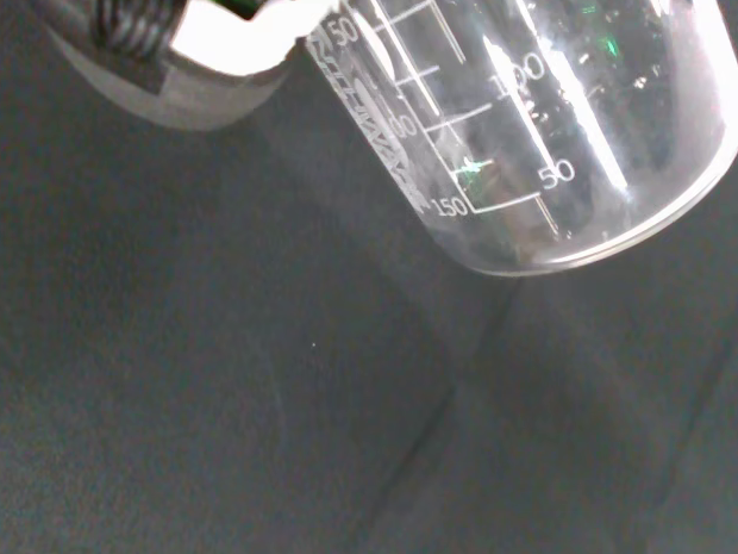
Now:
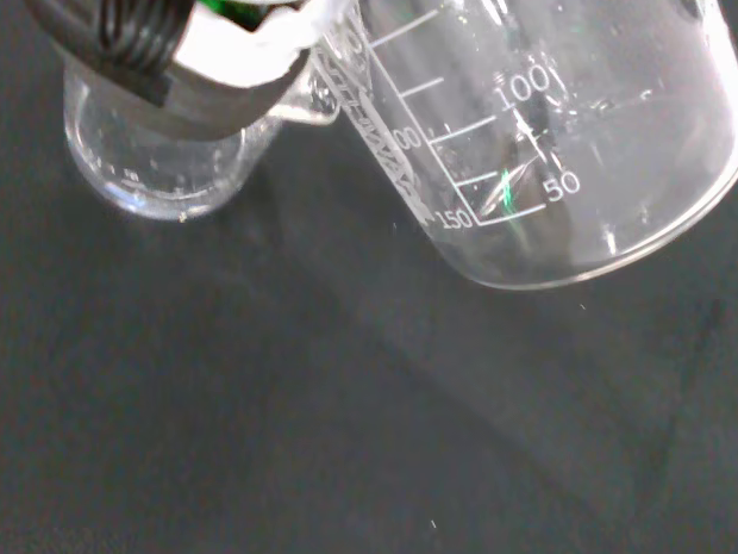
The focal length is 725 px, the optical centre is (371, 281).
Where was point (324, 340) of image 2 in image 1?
[247, 167]
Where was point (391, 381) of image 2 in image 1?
[306, 216]
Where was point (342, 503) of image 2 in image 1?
[246, 325]
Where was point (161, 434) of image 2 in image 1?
[73, 245]
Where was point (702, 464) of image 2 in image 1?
[549, 311]
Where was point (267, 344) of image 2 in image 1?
[189, 165]
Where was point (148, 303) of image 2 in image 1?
[63, 102]
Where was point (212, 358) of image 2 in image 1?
[131, 172]
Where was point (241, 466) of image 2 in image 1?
[153, 284]
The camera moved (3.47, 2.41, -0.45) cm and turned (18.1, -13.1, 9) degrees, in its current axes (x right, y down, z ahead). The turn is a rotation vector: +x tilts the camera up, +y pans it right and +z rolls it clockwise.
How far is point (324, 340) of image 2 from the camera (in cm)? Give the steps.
In image 1: (247, 167)
Lens distortion: small
Corrected for the turn = (247, 167) rotated by (-18.1, 13.1, -9) degrees = (417, 406)
Parallax in x = 417 - 324 = 93 px
Pixels from centre = 417 - 371 = 46 px
Depth = (focal length · move right - pixels from centre · move ahead) / parallax = (725 · 3.47 - 46 · (-0.45)) / 93 = (2515.75 - (-20.7)) / 93 = 2536.45 / 93 = 27.3 cm
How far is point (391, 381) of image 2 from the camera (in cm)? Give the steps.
In image 1: (306, 216)
Lens distortion: small
Corrected for the turn = (306, 216) rotated by (-18.1, 13.1, -9) degrees = (483, 446)
Parallax in x = 483 - 391 = 92 px
Pixels from centre = 483 - 371 = 112 px
Depth = (focal length · move right - pixels from centre · move ahead) / parallax = (725 · 3.47 - 112 · (-0.45)) / 92 = (2515.75 - (-50.4)) / 92 = 2566.15 / 92 = 27.9 cm
